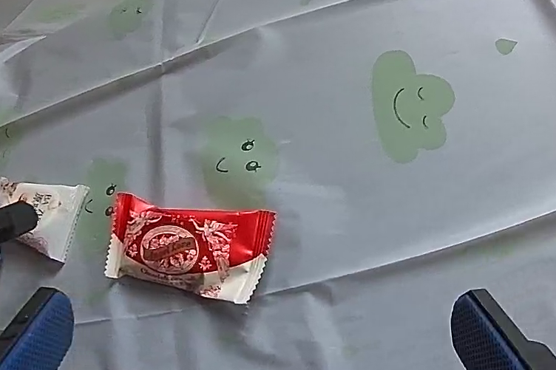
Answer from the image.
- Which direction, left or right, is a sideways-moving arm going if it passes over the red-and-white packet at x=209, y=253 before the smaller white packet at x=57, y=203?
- Left.
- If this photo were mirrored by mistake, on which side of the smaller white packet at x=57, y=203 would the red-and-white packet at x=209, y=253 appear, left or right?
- Left.
